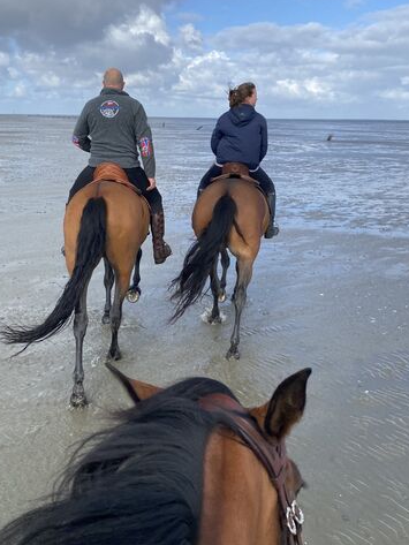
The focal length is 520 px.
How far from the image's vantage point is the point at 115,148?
5.54 m

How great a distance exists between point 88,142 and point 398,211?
32.3 feet

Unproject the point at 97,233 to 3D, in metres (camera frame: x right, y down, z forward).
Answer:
(-0.98, -0.36, 4.73)

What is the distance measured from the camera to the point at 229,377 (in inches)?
199

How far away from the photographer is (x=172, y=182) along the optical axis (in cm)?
1791

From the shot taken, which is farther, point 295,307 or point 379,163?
point 379,163

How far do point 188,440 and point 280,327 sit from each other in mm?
5082

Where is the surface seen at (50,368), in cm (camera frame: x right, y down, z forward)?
(-147, 91, 493)

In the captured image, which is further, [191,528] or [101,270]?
[101,270]

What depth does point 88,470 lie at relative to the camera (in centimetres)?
120

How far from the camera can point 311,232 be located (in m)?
11.0

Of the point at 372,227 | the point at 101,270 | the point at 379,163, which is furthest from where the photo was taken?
the point at 379,163

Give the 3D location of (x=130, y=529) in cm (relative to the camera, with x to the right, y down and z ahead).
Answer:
(-14, 47, 97)

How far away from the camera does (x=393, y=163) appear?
27938 mm

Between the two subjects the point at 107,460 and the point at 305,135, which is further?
the point at 305,135

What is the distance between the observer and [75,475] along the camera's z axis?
118 centimetres

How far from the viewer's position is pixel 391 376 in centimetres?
507

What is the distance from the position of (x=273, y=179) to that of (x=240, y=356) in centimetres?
1475

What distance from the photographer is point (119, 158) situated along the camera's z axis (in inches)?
220

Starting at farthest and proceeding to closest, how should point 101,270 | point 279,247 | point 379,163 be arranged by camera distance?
point 379,163 > point 279,247 > point 101,270

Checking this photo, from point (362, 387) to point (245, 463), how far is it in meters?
3.82

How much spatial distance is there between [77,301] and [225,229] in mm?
1908

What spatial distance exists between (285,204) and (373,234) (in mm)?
3748
